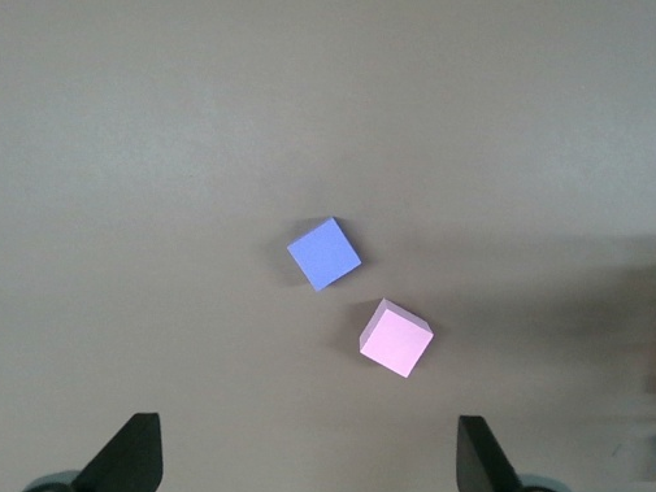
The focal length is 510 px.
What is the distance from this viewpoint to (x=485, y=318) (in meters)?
0.631

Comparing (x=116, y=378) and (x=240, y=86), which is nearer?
(x=240, y=86)

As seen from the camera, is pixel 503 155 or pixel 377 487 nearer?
pixel 503 155

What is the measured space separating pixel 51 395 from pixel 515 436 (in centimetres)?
60.4

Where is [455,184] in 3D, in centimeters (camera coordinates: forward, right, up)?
(61.1, 15.5, 7.4)

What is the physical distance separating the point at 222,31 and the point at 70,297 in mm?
373

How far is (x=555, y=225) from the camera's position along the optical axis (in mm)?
617

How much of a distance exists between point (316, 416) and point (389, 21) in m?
0.493

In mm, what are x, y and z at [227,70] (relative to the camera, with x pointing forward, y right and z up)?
(596, -117, 206)

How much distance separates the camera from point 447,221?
616mm

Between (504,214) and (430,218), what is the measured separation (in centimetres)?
9.2

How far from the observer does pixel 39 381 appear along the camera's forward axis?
642mm

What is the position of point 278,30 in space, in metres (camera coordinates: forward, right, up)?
(0.590, -0.057, 0.251)

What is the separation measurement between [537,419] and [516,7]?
20.30 inches

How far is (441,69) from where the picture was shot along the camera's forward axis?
59.5 cm

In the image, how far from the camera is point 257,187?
0.612m

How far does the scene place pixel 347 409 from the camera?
646 mm

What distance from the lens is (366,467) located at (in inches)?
25.81

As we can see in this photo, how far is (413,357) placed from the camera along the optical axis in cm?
57.2

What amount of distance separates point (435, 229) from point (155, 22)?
41.0 centimetres

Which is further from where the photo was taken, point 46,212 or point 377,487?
point 377,487
